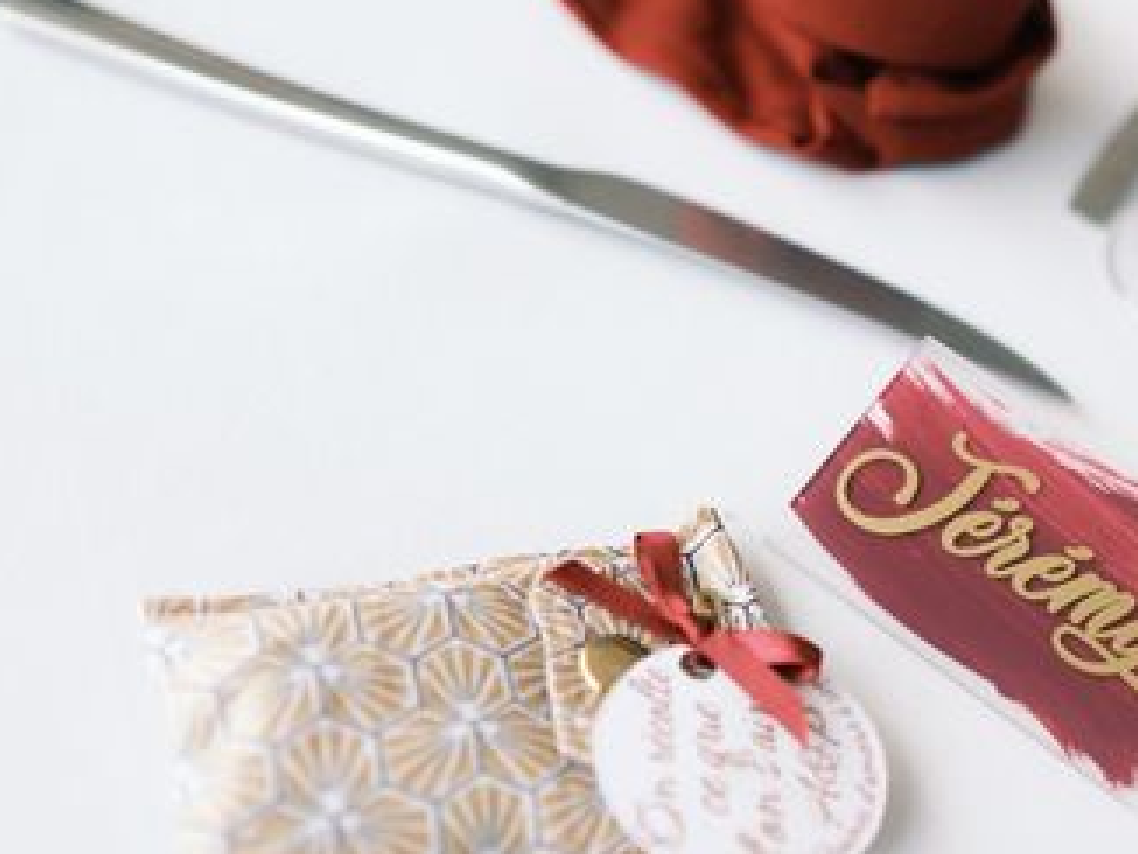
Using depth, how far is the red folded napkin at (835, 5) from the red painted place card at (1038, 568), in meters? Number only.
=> 0.126
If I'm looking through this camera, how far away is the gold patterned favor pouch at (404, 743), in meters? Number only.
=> 0.336
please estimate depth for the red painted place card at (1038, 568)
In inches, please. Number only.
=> 15.2
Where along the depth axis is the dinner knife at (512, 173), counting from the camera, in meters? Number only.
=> 0.424
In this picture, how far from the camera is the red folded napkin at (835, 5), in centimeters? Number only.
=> 44.5
